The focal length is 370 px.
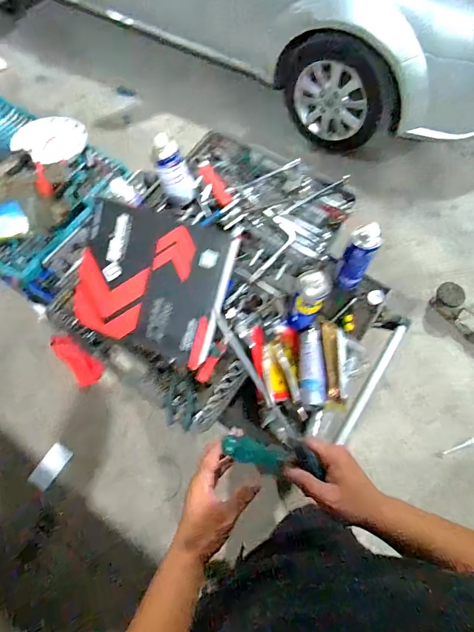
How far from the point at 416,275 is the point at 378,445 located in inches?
35.66

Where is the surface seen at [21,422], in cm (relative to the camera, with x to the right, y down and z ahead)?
(-92.3, 45.6, 156.2)

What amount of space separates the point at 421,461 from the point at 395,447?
10.7 centimetres

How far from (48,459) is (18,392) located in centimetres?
32.9

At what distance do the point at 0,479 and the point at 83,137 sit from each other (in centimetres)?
132.2

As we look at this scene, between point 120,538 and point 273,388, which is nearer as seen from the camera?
point 273,388

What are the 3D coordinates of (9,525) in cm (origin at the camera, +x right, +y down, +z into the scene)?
(-86.3, 79.3, 138.4)

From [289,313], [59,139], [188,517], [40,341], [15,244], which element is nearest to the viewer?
[188,517]

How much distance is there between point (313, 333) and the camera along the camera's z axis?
80.0 centimetres

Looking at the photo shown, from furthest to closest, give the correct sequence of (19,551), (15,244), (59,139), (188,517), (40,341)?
(40,341)
(19,551)
(59,139)
(15,244)
(188,517)

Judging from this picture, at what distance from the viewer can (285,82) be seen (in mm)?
2087

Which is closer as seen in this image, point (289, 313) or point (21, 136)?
point (289, 313)

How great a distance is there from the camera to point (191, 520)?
454 mm

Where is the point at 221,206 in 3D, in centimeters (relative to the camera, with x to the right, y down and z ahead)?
(-3.9, -27.9, 93.6)

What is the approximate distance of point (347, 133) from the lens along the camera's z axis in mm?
2044

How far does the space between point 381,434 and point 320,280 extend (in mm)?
1061

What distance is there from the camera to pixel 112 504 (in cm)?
142.9

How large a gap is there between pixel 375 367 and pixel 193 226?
0.553 meters

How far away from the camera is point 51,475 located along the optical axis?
1.462m

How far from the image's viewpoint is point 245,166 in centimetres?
101.5

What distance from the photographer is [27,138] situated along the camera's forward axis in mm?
1064

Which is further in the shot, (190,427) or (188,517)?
(190,427)

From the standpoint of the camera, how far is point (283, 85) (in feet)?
6.870
